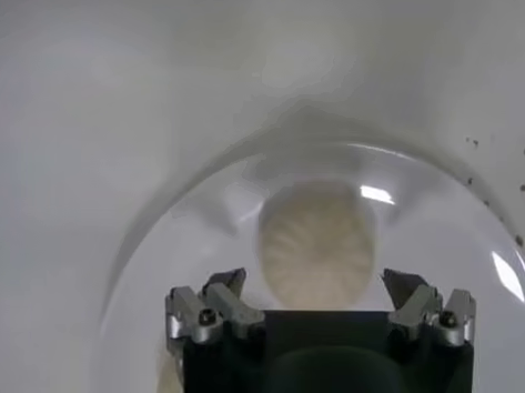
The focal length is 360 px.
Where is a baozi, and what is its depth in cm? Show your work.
Position in the image: (316, 245)
Edge pixels: (258, 244), (374, 244)
Size in pixels = 374 − 258 = 116 px
Physical size ≈ 8.5 cm
Depth = focal length × physical size ÷ size in pixels = 360 × 8.5 ÷ 116 = 26.4 cm
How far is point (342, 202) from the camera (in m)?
0.263
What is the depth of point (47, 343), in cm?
25.1
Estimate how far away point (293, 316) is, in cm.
16.1
